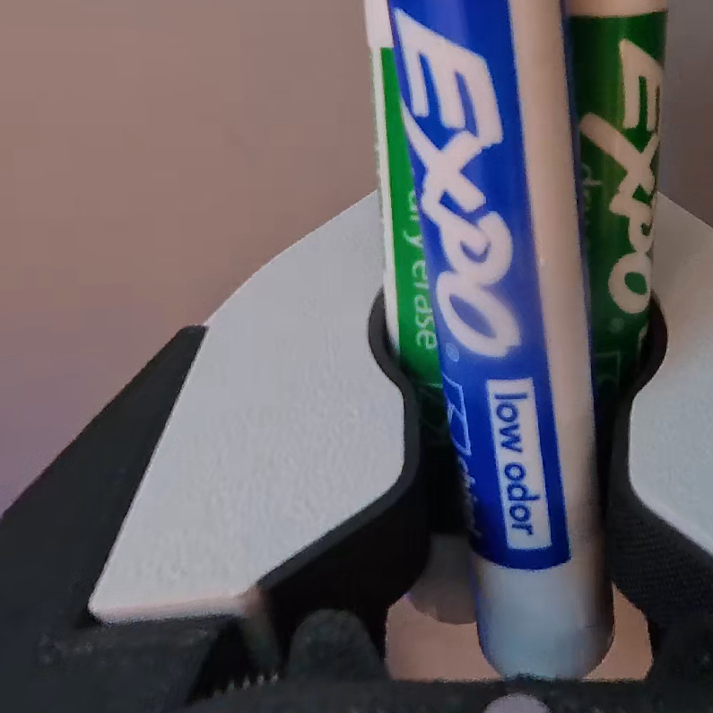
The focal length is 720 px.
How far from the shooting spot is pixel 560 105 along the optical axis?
6.1cm

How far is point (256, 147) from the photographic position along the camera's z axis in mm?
159

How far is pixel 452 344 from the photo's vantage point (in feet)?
0.247

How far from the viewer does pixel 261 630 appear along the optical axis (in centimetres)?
7.1

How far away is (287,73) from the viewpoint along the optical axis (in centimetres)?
14.8

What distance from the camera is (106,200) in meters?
0.176

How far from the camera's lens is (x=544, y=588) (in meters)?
0.086

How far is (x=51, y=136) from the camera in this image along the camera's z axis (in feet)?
0.559

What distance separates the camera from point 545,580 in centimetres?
8.6

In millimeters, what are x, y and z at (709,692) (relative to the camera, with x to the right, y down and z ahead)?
(26, 24, 52)
